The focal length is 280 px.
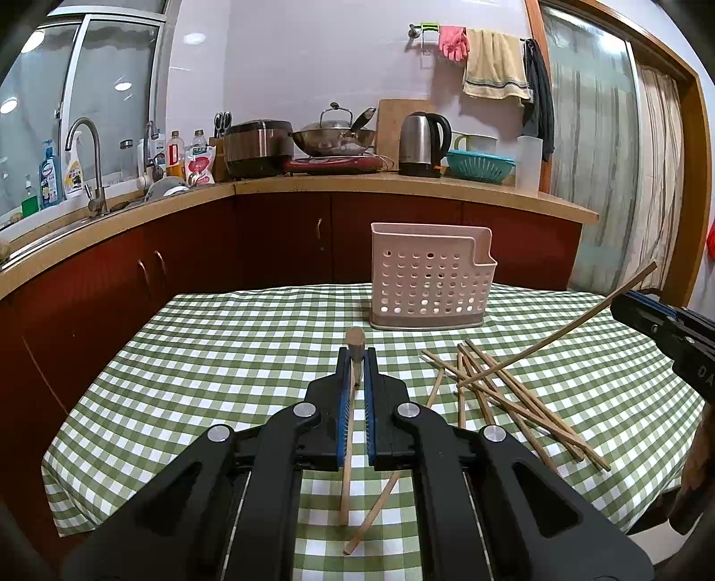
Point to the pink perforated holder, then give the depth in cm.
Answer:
(431, 277), 36.5 cm

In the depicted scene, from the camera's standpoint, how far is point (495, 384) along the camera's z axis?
29.2 cm

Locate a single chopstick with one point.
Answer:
(347,447)

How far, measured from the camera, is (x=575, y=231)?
576 mm

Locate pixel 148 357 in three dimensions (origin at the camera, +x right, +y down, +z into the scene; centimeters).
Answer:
(-31.5, 10.4, 31.6)

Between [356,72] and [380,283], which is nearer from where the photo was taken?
[380,283]

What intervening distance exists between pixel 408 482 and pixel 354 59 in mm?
1501

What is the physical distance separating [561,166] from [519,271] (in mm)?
1031

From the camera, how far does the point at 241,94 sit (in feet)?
3.92

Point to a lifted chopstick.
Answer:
(559, 333)

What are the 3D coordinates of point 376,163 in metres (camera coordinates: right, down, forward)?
(0.072, -0.466, 0.953)

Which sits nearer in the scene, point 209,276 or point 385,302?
point 385,302

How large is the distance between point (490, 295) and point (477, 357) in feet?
0.68

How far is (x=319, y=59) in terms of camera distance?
1021 mm

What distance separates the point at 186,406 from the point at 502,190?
0.82 metres

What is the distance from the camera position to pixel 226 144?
0.86 m

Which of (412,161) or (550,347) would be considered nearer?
(550,347)

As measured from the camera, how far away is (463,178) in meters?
0.93

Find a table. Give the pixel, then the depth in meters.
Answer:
(201,340), 0.366 meters

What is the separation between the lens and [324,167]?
0.82 metres

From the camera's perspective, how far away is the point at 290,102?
1160 millimetres
